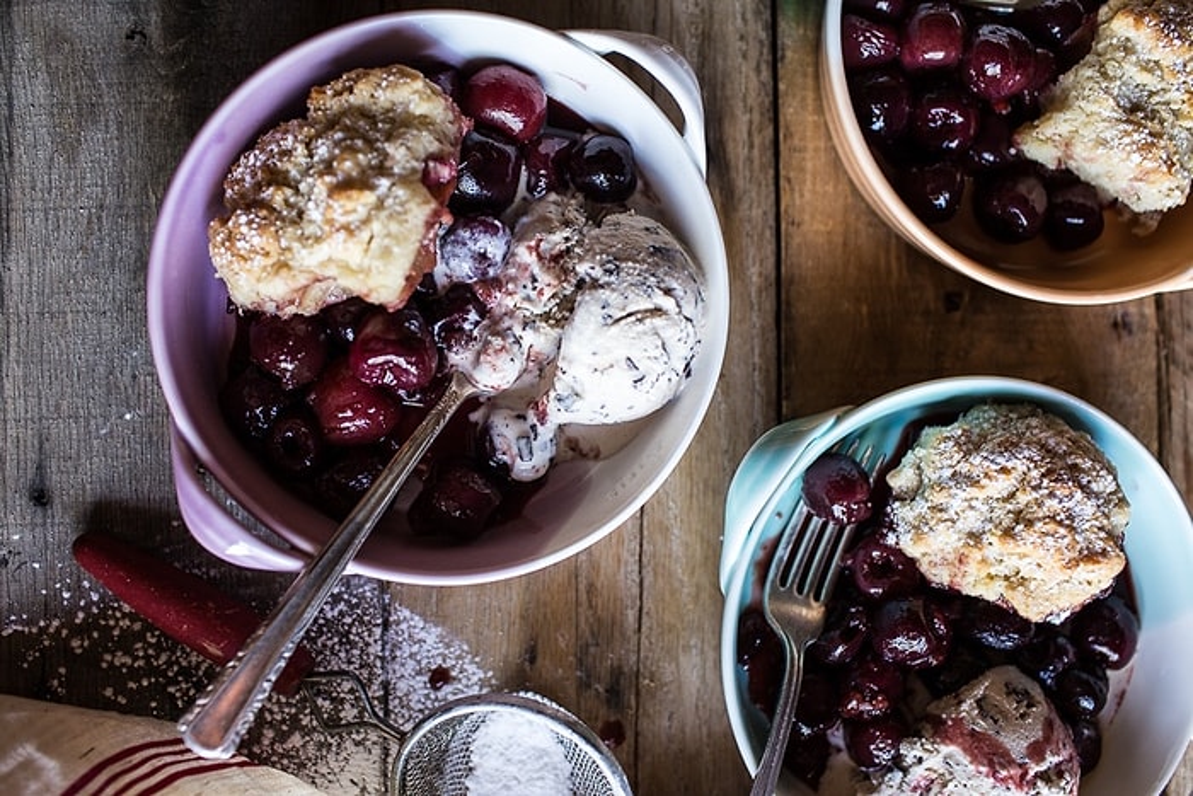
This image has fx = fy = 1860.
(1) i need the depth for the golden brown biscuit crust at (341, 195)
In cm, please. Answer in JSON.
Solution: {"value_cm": 47.0}
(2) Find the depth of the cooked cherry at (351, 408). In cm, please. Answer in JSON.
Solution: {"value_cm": 50.4}
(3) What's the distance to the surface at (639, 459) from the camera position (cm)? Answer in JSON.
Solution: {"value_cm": 52.3}
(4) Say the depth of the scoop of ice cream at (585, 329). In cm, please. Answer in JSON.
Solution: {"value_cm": 50.0}
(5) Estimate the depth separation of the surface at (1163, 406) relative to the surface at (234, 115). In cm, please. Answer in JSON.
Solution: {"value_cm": 8.1}
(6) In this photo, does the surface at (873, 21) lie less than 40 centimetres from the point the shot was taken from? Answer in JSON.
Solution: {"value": false}
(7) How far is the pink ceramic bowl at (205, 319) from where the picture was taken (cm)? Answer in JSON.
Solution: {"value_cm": 51.9}
